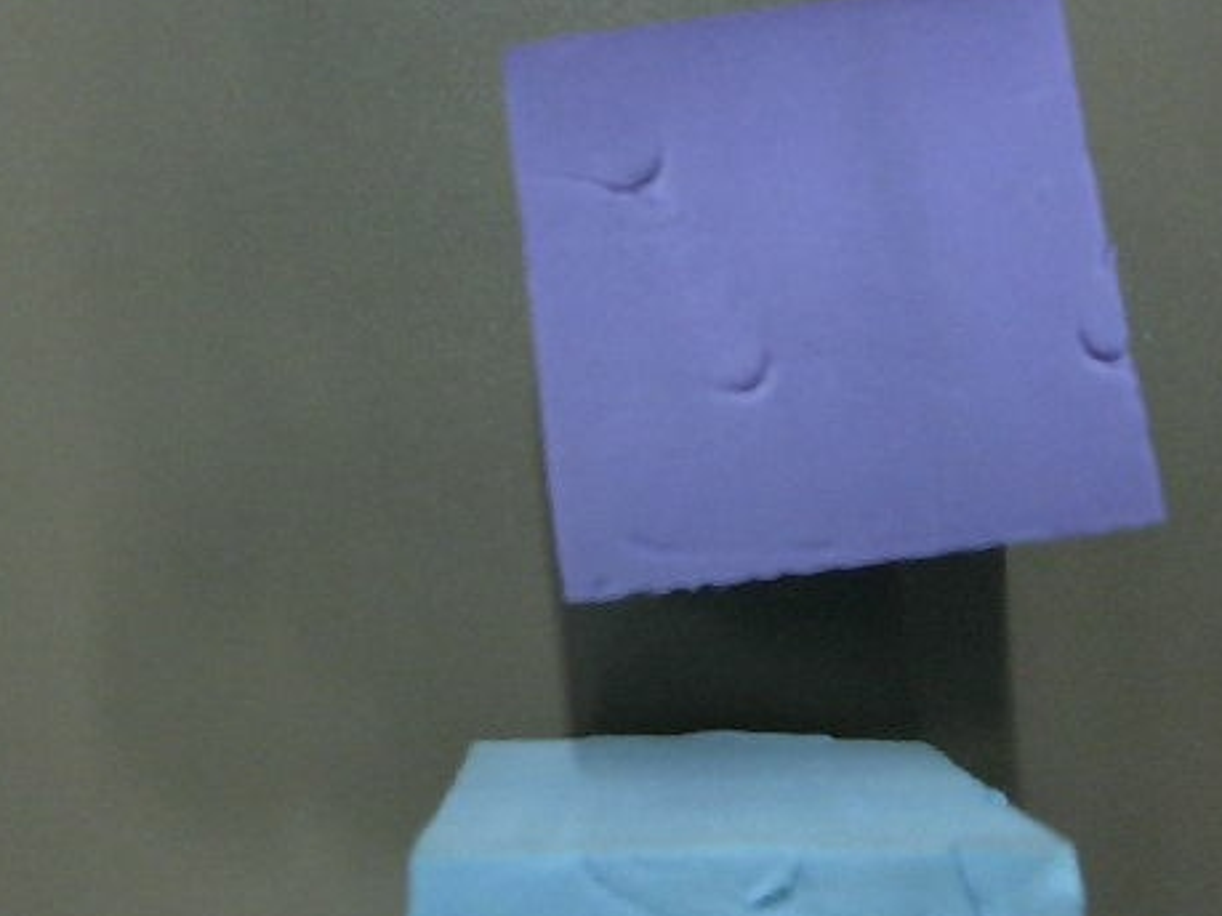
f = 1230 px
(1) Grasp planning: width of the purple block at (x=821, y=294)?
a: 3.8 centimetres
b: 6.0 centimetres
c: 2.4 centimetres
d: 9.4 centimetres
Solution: b
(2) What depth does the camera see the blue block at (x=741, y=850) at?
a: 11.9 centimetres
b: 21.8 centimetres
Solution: a
